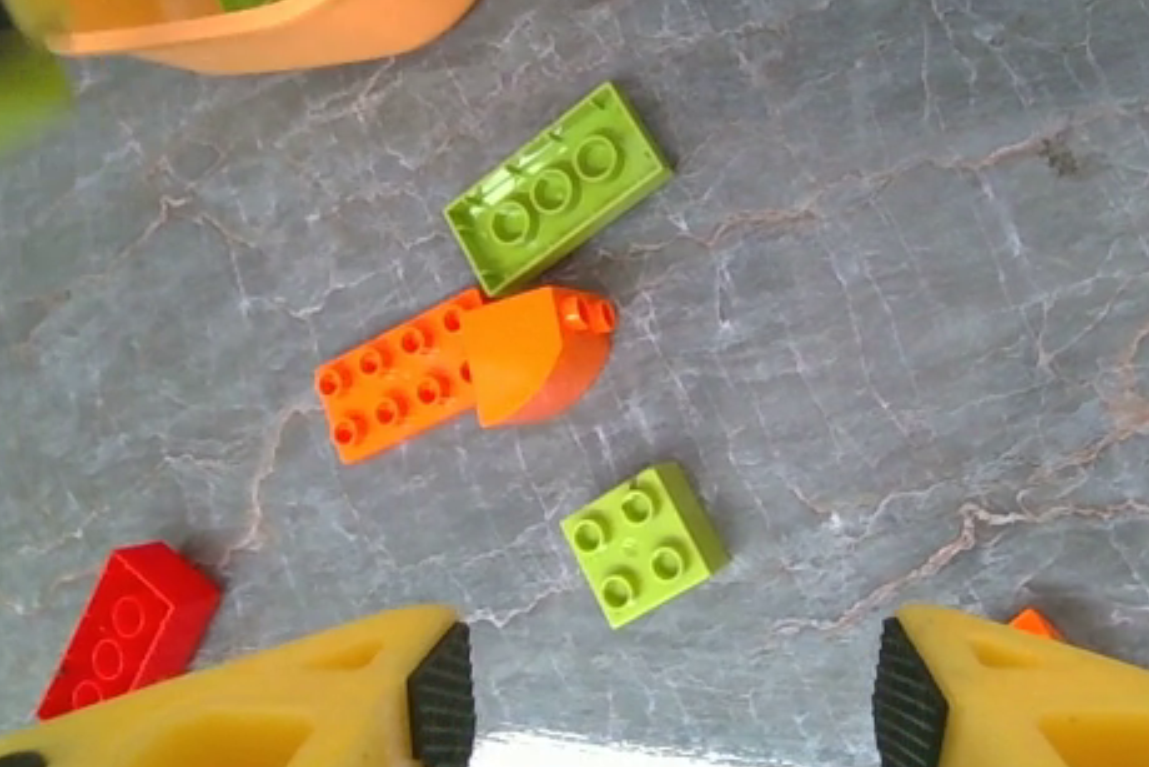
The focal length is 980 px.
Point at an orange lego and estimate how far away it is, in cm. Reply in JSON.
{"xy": [400, 383], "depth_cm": 29.4}
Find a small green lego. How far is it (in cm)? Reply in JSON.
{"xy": [645, 545], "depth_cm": 25.3}
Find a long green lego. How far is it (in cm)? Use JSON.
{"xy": [595, 163], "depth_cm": 28.0}
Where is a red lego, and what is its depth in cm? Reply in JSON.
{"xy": [151, 608], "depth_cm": 30.6}
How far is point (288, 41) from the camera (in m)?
0.28
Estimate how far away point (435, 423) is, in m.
0.29
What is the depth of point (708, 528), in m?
0.26
